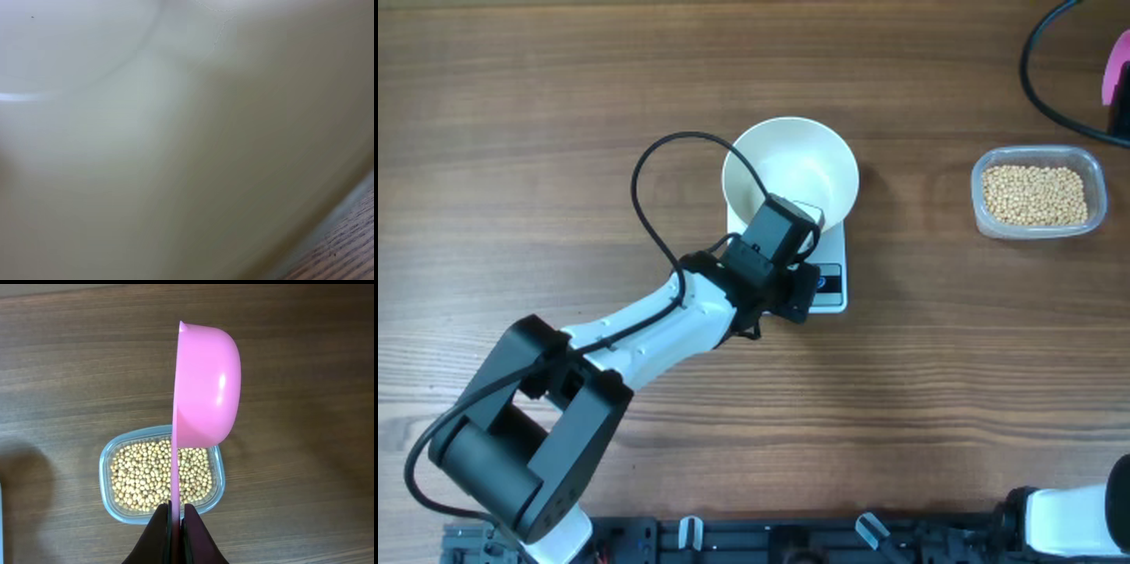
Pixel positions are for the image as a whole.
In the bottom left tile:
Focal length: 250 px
What's the horizontal offset of the pink scoop near (206, 385) from the tool tip in this view?
With respect to the gripper tips, the lateral displacement of the pink scoop near (206, 385) is 0.013 meters to the right.
Which side would I find the beans near (159, 475) on relative to my fingers, left or right?
The side of the gripper that the beans near (159, 475) is on is the left.
distance camera the pink scoop near (206, 385)
From the viewpoint of this photo, the pink scoop near (206, 385) is 0.109 meters away.
In the gripper's frame, where vertically is the pink scoop near (206, 385) compared with the gripper's line of pointing?
The up/down offset of the pink scoop near (206, 385) from the tool axis, in the tool frame, is 0.041 meters up.
